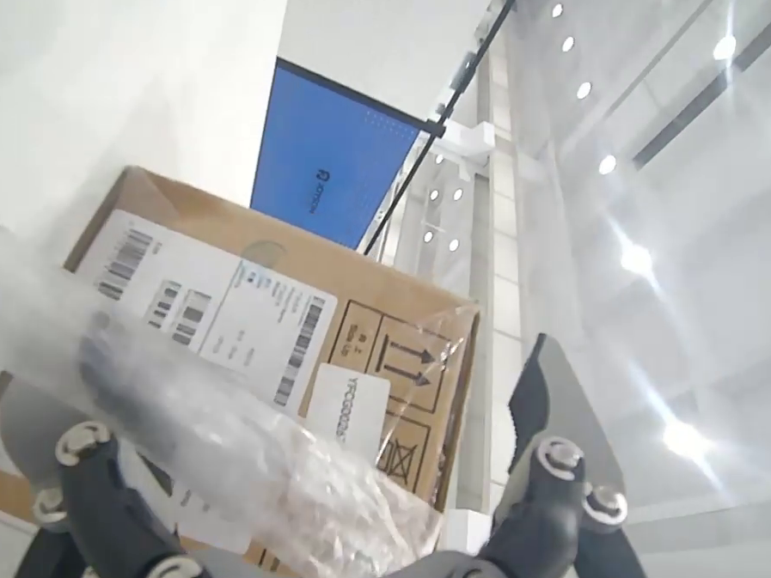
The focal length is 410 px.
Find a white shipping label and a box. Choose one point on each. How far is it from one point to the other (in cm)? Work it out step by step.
White shipping label: at (346, 411), depth ≈ 15.7 cm
Box: at (346, 343), depth ≈ 16.5 cm
Difference across the image ≈ 2.6 cm
Depth difference = 16.5 - 15.7 = 0.8 cm
Total distance = √(difference across the image² + depth difference²) = √(2.6² + 0.8²) = 2.7 cm
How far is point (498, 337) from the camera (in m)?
5.75
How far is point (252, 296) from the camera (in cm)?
16.2
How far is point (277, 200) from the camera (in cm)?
301.7
